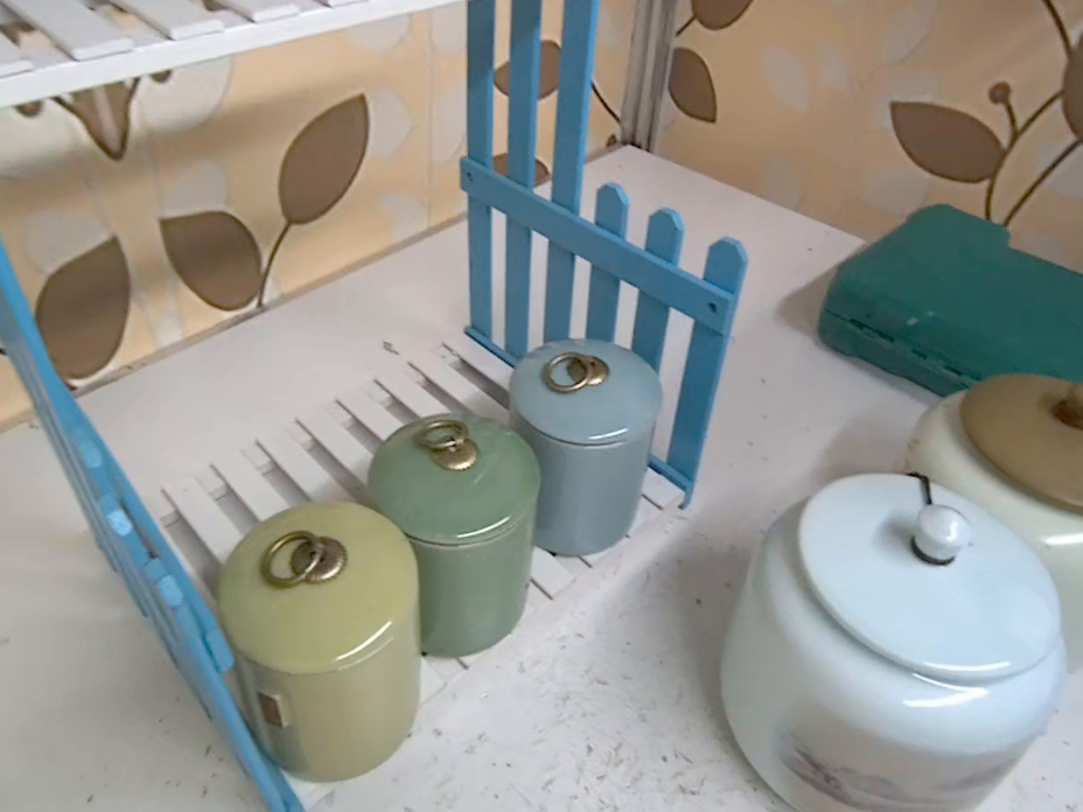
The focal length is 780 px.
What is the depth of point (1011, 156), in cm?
69.9
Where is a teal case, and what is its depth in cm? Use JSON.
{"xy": [943, 306], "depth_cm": 56.2}
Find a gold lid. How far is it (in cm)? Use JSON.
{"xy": [1028, 418], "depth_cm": 38.7}
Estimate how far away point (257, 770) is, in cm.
30.2
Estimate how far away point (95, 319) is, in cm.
57.9
